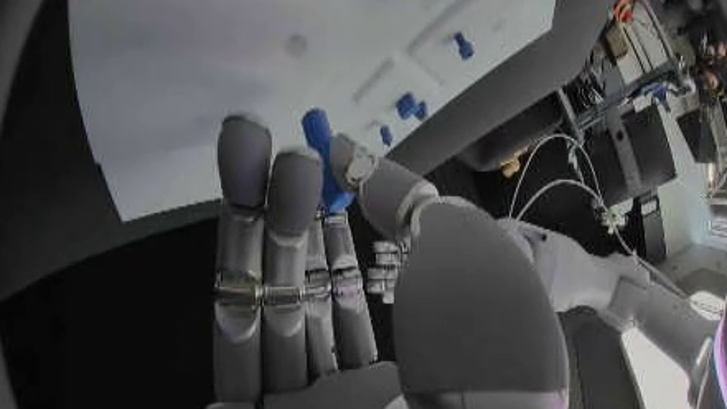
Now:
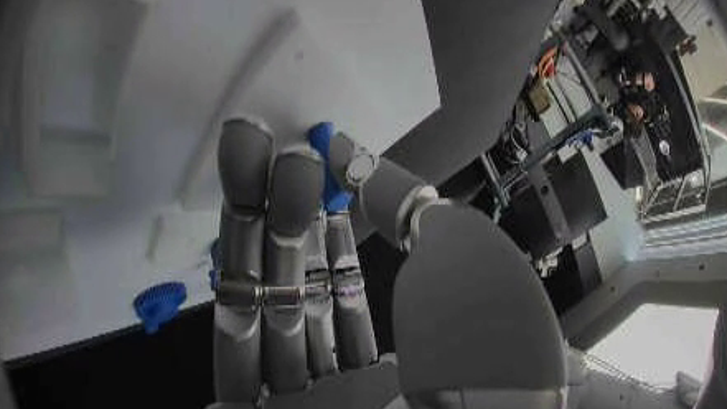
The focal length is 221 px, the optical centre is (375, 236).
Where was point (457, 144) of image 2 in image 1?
[551, 67]
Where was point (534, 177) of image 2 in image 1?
[610, 121]
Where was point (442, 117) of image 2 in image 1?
[548, 40]
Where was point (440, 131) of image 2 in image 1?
[544, 51]
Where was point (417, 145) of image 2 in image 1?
[527, 60]
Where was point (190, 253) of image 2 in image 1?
[379, 105]
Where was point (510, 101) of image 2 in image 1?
[593, 36]
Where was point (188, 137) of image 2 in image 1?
[446, 7]
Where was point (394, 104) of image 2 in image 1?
[529, 23]
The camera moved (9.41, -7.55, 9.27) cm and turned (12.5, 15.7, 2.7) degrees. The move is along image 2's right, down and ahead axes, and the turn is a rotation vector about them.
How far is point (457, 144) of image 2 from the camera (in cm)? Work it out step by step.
In image 1: (551, 67)
Lens distortion: too large to triangulate
Depth by eye ~ 34.2 cm
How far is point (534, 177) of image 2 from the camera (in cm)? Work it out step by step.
In image 1: (610, 121)
Lens distortion: too large to triangulate
Depth by eye ~ 88.2 cm
